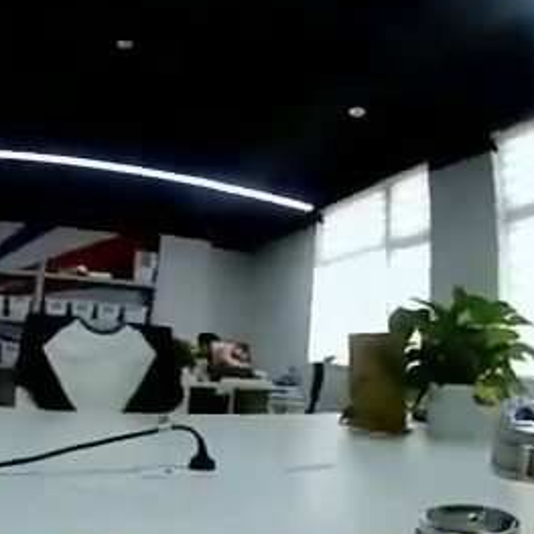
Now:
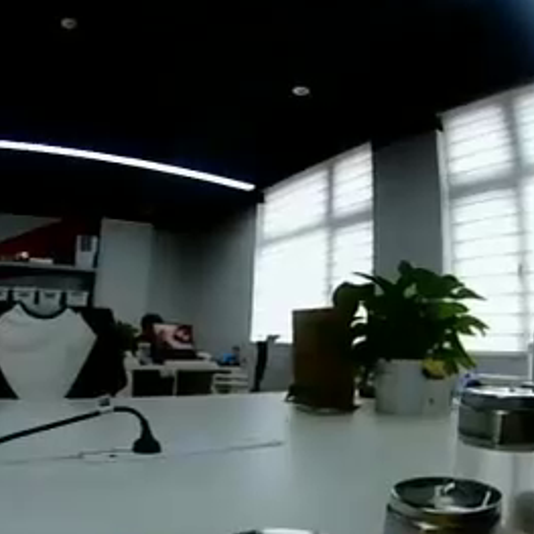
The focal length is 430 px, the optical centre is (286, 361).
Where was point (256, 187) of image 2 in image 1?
[315, 208]
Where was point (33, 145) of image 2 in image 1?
[90, 161]
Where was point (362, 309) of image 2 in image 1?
[416, 334]
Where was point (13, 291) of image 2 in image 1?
[71, 304]
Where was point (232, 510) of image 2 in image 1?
[278, 530]
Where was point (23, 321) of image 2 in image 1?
[82, 336]
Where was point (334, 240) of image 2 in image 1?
[391, 262]
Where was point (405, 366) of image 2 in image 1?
[457, 392]
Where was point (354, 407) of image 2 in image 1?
[406, 431]
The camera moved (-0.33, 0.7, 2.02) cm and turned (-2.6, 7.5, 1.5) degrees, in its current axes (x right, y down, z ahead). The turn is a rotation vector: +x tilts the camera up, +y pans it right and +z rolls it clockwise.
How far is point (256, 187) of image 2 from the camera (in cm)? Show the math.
Match in image 1: (315, 208)
Lens distortion: too large to triangulate
Estimated depth: about 437.9 cm
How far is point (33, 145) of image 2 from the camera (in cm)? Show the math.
Match in image 1: (90, 161)
Lens distortion: too large to triangulate
Estimated depth: about 282.4 cm
